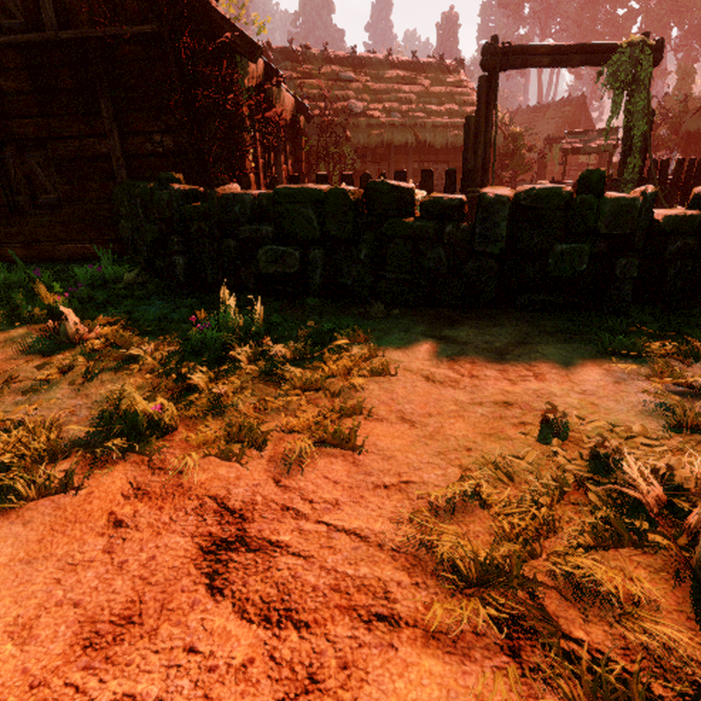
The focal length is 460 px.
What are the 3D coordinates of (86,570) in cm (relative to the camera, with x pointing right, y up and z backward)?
(-98, -82, -162)

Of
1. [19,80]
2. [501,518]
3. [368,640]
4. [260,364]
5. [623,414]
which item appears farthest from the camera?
[19,80]

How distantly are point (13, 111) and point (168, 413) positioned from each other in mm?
9046

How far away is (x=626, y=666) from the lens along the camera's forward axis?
1225mm

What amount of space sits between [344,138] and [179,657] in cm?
2409

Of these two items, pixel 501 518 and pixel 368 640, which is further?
pixel 501 518

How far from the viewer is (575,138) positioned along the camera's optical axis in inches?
834

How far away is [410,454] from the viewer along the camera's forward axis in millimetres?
2229

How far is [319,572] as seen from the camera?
158 cm

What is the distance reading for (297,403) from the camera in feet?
9.20

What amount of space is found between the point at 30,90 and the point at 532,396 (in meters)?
10.1

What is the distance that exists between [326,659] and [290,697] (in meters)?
0.14

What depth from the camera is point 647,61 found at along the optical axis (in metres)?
10.1

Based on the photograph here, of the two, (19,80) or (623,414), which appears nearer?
(623,414)

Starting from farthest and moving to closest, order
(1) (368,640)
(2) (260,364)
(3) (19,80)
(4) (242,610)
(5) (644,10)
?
(5) (644,10) → (3) (19,80) → (2) (260,364) → (4) (242,610) → (1) (368,640)

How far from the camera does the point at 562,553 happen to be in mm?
1603

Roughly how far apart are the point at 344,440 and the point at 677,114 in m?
36.7

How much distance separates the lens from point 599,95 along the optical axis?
223 feet

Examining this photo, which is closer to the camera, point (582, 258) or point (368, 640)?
point (368, 640)

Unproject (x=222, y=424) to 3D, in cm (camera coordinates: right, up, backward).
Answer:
(-74, -43, -258)

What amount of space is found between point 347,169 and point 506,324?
2163 centimetres

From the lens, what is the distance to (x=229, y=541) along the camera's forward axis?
1.74 meters

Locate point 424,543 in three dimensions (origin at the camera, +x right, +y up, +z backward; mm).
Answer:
(281, -742, -1691)
